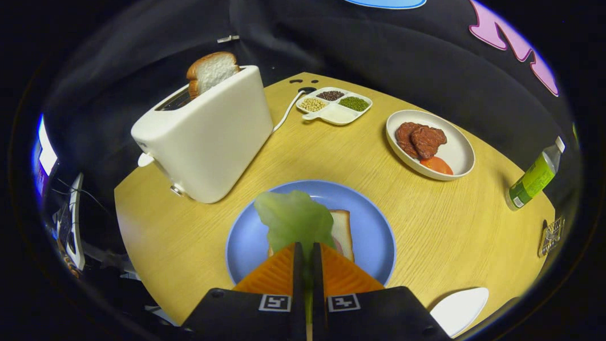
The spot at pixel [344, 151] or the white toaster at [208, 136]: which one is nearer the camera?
white toaster at [208, 136]
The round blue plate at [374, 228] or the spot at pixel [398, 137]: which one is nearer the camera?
round blue plate at [374, 228]
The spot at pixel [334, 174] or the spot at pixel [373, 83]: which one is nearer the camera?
spot at pixel [334, 174]
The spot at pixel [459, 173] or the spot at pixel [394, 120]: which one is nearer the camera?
spot at pixel [459, 173]
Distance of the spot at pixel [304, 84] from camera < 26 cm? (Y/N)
N
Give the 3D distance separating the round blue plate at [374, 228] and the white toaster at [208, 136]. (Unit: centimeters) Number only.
24.3
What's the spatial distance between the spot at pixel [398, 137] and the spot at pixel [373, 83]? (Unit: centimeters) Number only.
31.5
